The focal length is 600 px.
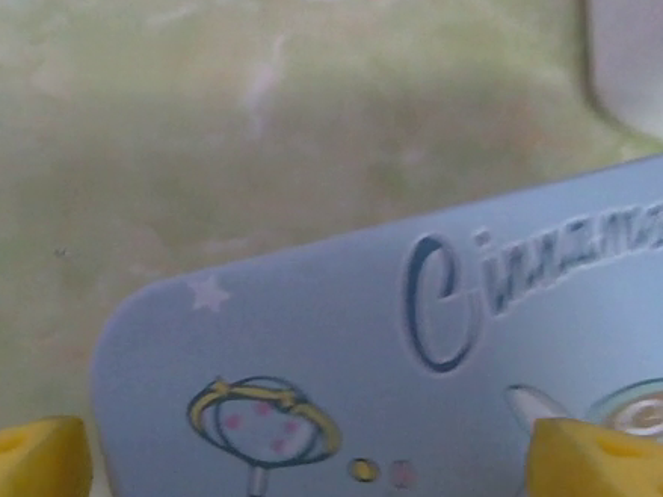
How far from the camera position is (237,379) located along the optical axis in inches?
3.39

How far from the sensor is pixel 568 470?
0.084 metres

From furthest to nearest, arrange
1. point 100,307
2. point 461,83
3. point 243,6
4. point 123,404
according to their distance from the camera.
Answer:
1. point 461,83
2. point 243,6
3. point 100,307
4. point 123,404

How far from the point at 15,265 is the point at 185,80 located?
75 mm

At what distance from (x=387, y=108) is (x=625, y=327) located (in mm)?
118

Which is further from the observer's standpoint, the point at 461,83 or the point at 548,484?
the point at 461,83

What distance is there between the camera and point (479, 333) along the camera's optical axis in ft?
0.331

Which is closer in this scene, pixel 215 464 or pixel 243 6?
pixel 215 464

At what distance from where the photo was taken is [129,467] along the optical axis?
0.078 m

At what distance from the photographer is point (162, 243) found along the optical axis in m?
0.165

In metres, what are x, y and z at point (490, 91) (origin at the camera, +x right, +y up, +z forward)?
(0.060, 0.059, 0.224)

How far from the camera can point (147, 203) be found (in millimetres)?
167

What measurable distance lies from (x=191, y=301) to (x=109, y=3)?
0.444 feet

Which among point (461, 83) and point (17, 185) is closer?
point (17, 185)

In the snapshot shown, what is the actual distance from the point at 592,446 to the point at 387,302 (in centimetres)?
3.5

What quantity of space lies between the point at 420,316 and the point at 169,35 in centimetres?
13.4

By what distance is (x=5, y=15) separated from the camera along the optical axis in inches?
6.60

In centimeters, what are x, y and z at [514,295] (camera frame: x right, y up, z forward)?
(3.2, -0.8, 10.5)

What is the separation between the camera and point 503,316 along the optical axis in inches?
4.07

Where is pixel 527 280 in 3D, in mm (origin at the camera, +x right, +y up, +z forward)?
(35, -6, 107)

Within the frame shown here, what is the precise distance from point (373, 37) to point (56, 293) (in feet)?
0.454

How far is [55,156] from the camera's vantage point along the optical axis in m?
0.161

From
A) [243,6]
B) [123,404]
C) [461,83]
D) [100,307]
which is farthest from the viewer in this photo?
[461,83]
